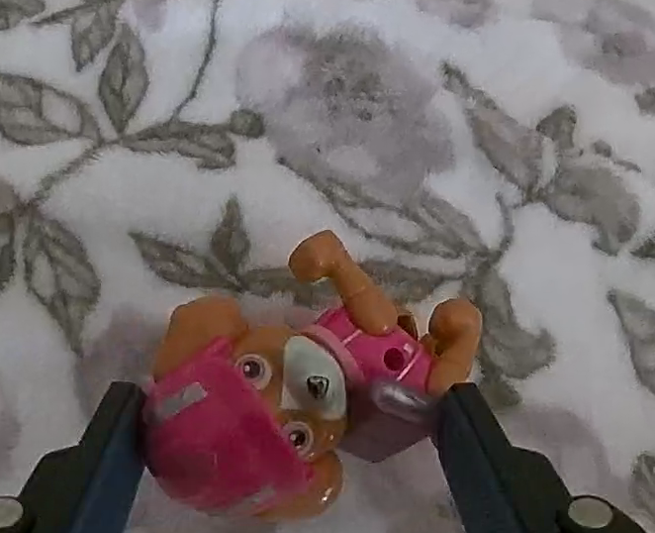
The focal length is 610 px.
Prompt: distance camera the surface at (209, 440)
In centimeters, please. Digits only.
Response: 10.2

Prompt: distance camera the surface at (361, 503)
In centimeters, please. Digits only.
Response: 14.2

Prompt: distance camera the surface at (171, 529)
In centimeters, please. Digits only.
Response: 13.1

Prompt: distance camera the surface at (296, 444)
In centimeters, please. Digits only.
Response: 11.1

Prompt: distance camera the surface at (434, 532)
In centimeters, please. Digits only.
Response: 14.2

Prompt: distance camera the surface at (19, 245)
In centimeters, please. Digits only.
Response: 14.9

